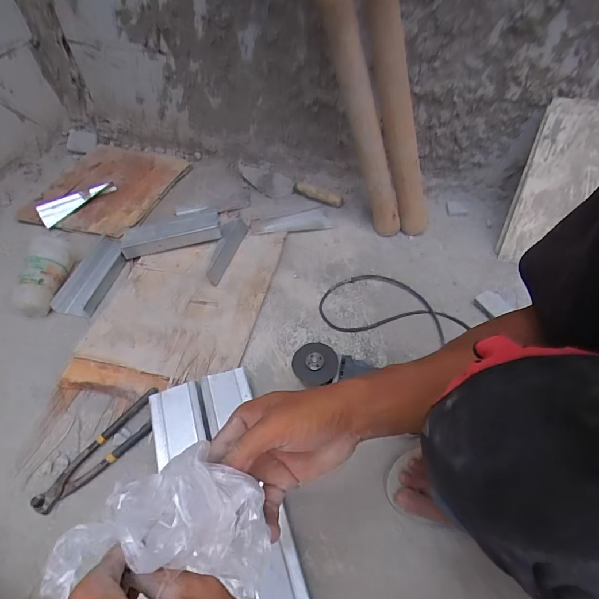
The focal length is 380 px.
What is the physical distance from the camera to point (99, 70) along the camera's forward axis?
3.507ft

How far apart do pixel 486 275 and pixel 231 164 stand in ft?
2.464

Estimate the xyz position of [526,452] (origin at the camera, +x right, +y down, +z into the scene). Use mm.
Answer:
(105, 71, 170)

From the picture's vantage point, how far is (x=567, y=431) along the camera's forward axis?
0.545 ft

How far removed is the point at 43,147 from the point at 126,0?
19.13 inches

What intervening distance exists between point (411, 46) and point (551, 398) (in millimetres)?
762

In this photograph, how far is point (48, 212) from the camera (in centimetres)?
93.5

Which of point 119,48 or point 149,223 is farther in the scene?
point 119,48

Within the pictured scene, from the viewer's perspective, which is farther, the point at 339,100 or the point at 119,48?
the point at 119,48

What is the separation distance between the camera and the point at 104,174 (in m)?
1.070

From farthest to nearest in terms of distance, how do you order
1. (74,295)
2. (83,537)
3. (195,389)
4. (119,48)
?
(119,48)
(74,295)
(195,389)
(83,537)

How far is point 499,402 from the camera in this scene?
0.622 ft

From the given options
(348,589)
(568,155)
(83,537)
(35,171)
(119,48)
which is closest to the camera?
(83,537)

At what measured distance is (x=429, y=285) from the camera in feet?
2.586

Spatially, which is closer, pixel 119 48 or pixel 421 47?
pixel 421 47

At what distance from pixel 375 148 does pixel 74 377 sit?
713 mm

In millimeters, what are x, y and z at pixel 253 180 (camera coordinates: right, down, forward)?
(-122, -322, 1016)

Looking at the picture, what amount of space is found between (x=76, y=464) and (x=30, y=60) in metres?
1.083

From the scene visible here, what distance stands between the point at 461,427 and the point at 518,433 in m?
0.030

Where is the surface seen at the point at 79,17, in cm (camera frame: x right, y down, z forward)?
(-56.6, -72.8, 98.6)

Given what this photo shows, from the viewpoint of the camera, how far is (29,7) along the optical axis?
3.260ft

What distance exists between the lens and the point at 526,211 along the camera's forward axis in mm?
775

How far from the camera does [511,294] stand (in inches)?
30.36
